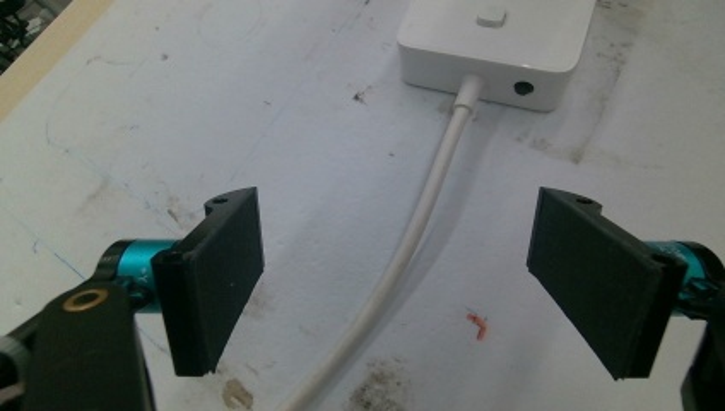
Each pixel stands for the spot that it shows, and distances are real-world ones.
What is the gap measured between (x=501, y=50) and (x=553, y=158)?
5.7cm

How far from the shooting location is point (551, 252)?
99 millimetres

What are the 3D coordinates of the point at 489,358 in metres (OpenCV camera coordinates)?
(0.052, 0.063, 0.152)

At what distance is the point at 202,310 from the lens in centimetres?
7.4

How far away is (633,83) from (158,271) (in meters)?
0.223

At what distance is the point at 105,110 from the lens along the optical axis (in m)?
0.256

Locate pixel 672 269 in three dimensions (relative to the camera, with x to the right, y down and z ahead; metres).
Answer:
(0.055, 0.011, 0.066)

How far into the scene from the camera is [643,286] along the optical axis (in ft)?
0.224

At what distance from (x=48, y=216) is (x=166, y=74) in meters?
0.118

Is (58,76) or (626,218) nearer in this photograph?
(626,218)

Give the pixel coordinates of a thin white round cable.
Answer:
[418,232]

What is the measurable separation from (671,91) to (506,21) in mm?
88

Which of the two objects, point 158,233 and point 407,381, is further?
point 158,233

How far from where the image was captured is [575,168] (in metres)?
0.175

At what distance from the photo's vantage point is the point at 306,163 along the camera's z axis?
0.675 feet

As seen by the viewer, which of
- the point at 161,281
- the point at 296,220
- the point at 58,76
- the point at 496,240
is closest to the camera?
the point at 161,281

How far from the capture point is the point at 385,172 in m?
0.194

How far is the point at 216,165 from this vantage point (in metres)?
0.218
